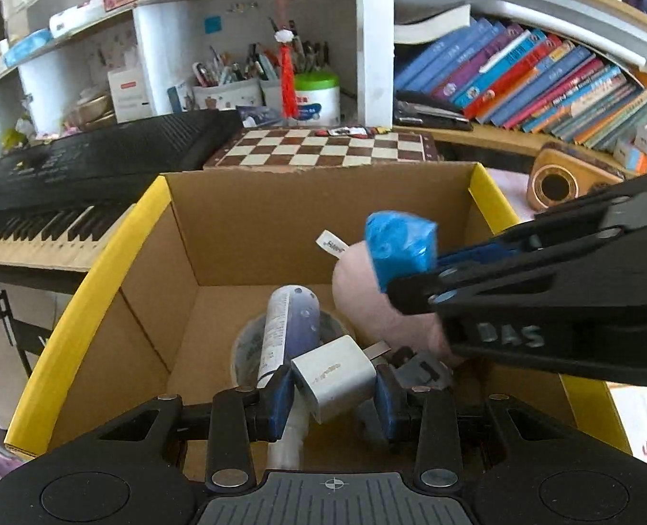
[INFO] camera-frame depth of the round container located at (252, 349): 8.4 in.
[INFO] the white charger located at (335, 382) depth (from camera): 5.1 in.
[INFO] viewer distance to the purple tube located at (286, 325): 7.6 in.
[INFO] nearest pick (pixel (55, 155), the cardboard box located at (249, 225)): The cardboard box located at (249, 225).
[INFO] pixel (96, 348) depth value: 6.2 in.
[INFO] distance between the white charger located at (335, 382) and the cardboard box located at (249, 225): 6.7 in.
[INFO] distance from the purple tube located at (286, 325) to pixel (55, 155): 26.6 in.
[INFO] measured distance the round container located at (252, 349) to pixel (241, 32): 29.4 in.
